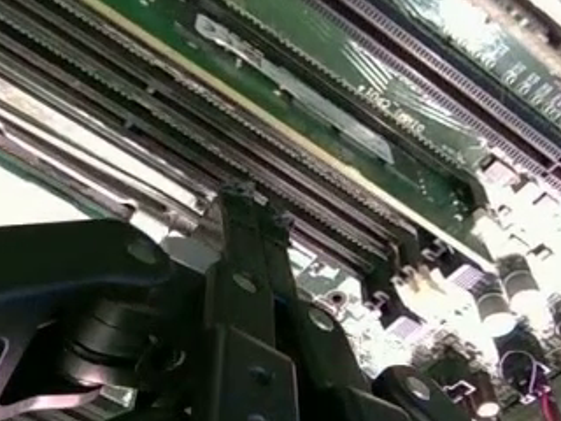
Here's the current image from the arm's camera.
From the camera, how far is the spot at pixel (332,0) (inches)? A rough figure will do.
Close to 5 inches.
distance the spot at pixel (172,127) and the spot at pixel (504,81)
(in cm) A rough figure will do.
Estimated: 7 centimetres.
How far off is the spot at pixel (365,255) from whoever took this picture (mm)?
About 178 millimetres from the camera.
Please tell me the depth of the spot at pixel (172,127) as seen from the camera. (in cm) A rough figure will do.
Depth: 16 centimetres.
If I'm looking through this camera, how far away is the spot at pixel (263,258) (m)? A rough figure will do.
Roughly 0.13 metres from the viewpoint.
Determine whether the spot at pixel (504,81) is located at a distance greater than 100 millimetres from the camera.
yes
